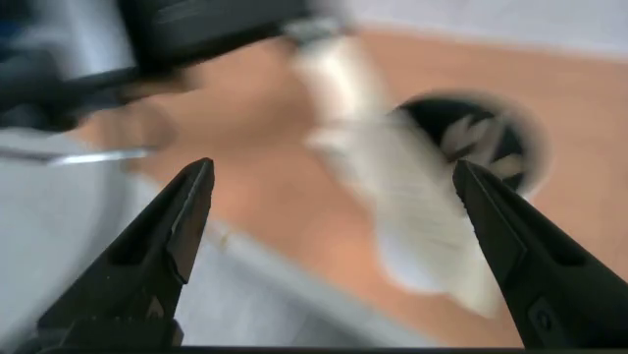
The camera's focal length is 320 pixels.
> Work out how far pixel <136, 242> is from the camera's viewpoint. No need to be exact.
The distance between the lens and pixel <136, 242> is 0.08 m.
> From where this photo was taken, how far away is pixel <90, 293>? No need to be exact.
The distance from the camera to pixel <90, 293> is 0.07 m.
